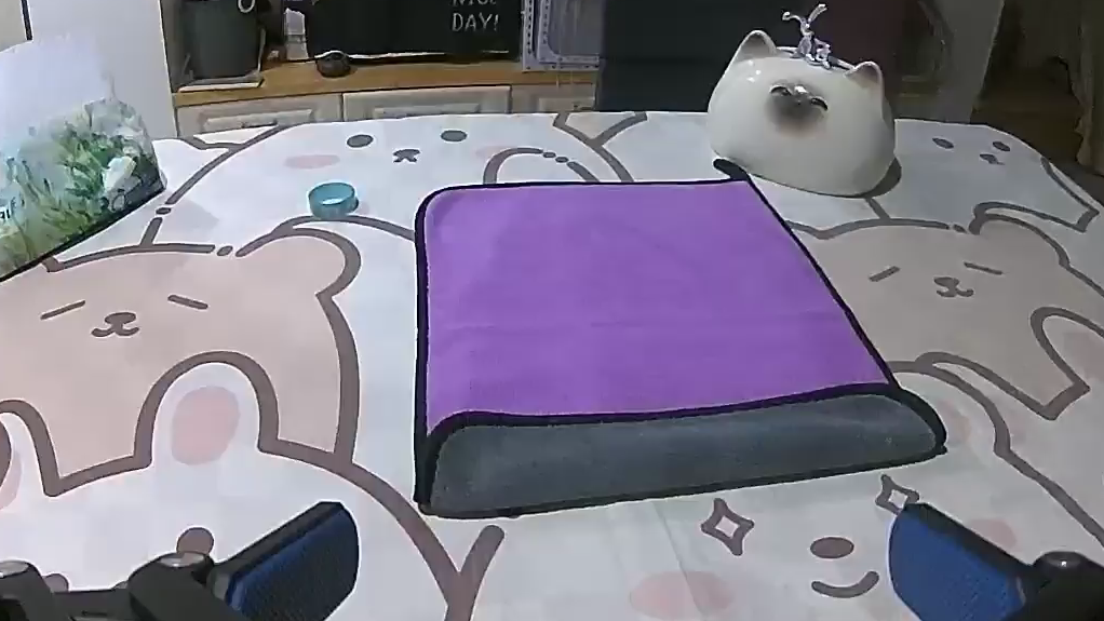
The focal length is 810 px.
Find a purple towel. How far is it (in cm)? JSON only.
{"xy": [580, 311], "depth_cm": 53.1}
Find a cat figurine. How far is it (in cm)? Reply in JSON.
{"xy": [808, 121], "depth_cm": 67.7}
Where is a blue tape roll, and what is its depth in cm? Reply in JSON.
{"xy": [334, 200], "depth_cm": 61.0}
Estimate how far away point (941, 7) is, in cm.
236.0
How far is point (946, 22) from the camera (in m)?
2.404
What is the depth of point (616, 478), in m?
0.411
